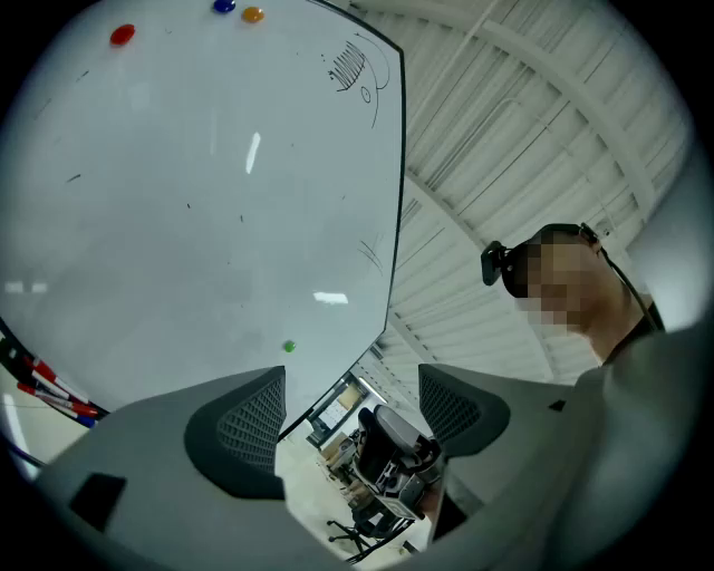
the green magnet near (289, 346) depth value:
0.37 meters
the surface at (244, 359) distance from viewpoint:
0.29 meters
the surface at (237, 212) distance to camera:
0.19 meters
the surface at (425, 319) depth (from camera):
2.29 meters
